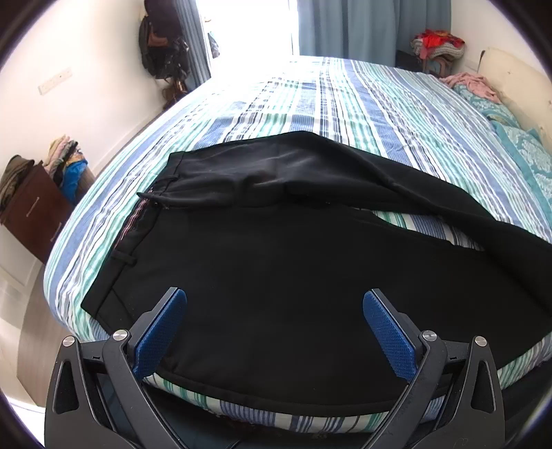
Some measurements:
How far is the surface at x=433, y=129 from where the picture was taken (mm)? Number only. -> 464
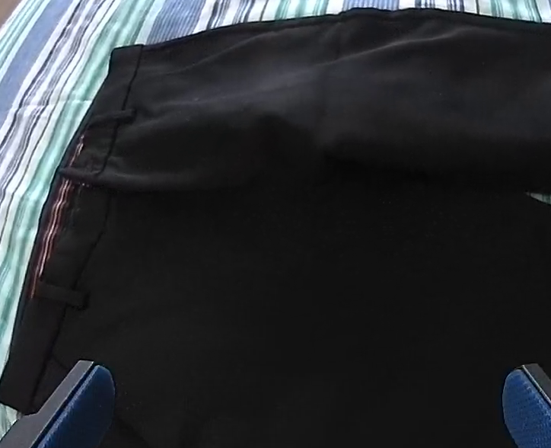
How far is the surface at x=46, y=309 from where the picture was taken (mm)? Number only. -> 319
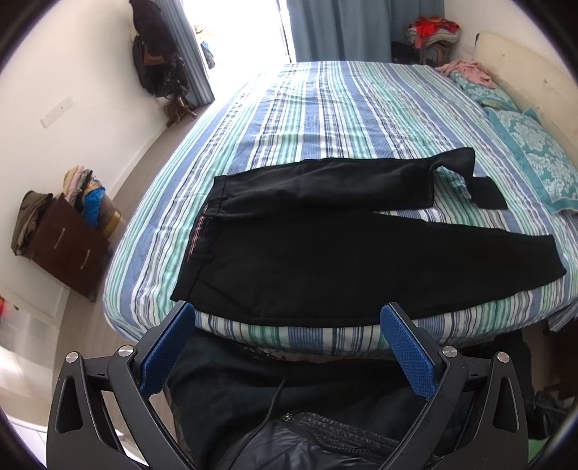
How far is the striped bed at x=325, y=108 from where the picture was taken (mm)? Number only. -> 743
